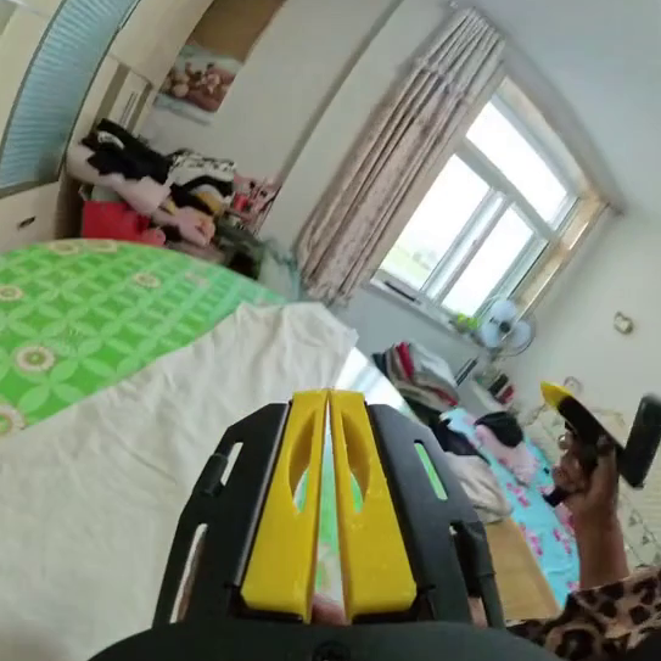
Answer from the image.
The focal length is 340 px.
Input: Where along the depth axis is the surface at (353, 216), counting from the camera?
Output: 2.23 meters.
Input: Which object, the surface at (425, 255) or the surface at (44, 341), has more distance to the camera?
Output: The surface at (425, 255).
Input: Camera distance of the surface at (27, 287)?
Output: 0.47 meters.
